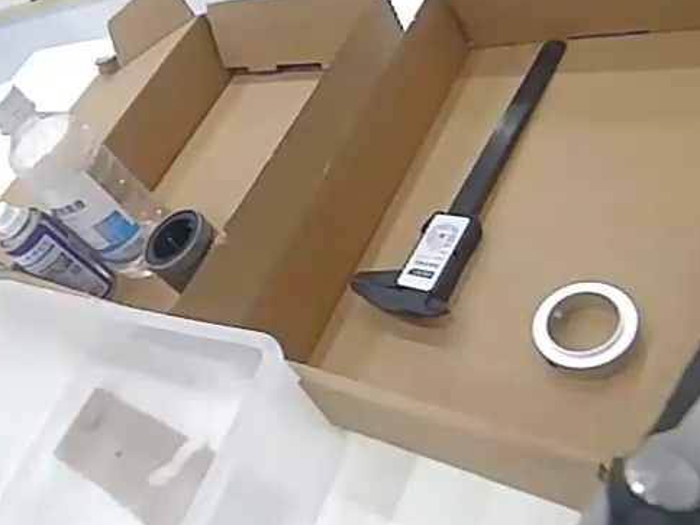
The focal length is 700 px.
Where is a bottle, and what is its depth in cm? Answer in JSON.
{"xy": [86, 189], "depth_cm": 50.8}
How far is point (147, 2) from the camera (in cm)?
72.4
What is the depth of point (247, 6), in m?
0.625
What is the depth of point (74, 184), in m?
0.503
